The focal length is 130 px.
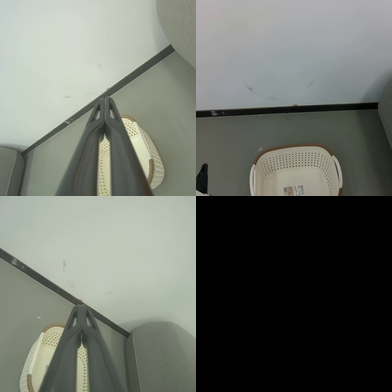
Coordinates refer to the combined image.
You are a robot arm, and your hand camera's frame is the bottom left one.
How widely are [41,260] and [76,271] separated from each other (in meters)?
0.170

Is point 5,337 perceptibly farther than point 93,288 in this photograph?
No

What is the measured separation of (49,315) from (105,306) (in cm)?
32.0

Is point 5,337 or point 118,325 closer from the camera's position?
point 5,337

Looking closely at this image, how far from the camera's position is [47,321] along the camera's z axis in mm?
551

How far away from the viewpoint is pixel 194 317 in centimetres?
74.6

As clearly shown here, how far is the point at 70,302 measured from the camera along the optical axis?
2.319ft

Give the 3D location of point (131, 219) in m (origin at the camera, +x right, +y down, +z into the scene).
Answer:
(0.112, -0.248, 0.452)

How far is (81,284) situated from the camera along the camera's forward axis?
669 millimetres

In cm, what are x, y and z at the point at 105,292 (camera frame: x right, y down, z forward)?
(3.8, -0.6, 69.0)

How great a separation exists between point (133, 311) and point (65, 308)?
0.371m

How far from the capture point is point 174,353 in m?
0.577

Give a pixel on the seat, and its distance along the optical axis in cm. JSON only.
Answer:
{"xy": [168, 354], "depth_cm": 58.9}

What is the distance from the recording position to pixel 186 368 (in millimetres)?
523

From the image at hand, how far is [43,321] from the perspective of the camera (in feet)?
1.768

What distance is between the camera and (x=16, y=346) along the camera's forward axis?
42.2 cm

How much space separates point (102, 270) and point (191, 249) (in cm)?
33.5

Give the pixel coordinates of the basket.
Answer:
[38,359]

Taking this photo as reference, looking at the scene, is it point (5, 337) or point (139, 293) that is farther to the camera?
point (139, 293)
